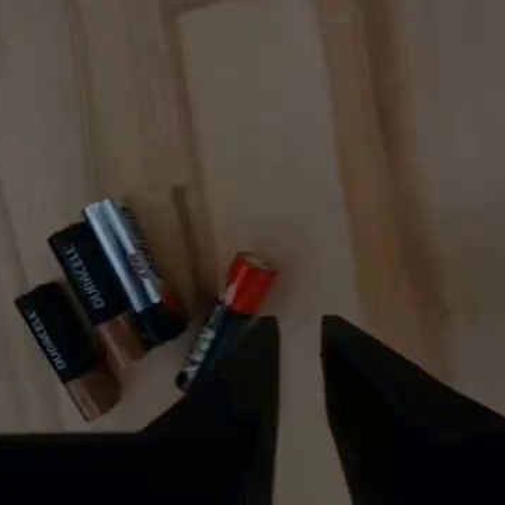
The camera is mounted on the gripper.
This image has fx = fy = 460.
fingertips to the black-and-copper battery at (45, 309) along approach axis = 1.4 inches
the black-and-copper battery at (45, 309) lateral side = Left
